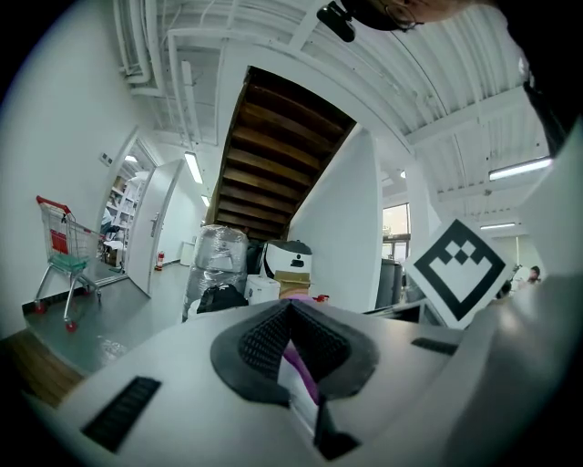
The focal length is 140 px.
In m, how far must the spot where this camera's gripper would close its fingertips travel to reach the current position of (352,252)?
1.257

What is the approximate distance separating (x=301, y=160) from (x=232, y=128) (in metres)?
0.867

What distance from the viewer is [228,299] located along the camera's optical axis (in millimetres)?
890

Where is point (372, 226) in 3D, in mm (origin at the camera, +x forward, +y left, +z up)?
(1084, -705, 54)

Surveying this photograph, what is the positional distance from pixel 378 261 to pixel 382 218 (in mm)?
378

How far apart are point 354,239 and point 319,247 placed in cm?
55.1

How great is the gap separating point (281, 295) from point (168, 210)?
315.2 cm

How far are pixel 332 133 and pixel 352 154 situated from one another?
34.2 cm

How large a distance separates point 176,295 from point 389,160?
272.06 inches

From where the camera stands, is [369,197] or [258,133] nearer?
[369,197]

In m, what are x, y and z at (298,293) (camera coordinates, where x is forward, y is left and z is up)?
(1.188, -0.073, -0.548)

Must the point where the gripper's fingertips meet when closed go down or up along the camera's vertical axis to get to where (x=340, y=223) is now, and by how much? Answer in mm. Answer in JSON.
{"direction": "up", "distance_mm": 163}

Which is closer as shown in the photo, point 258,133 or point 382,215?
point 382,215

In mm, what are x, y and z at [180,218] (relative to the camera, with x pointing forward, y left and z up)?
(3225, 3038, 404)

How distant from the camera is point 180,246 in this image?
359.2 centimetres

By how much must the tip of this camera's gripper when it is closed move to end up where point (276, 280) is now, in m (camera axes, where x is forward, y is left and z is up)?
(1.066, 0.130, -0.368)

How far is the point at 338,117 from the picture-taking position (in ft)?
4.179

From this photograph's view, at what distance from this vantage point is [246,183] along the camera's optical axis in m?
1.754

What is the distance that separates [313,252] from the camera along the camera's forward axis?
179.9 centimetres

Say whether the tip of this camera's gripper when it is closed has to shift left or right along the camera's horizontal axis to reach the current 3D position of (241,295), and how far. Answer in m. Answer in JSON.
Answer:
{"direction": "left", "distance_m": 0.410}

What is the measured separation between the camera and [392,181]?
522.3 centimetres

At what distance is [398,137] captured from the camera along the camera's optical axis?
3.722 feet

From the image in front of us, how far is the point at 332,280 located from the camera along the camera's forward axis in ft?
4.487

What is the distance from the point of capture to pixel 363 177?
124.7 cm

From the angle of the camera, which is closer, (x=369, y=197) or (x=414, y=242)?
(x=369, y=197)

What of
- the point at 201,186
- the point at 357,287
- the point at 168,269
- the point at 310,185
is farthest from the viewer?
the point at 201,186

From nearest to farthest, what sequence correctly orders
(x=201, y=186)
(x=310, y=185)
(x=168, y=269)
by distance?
1. (x=310, y=185)
2. (x=168, y=269)
3. (x=201, y=186)
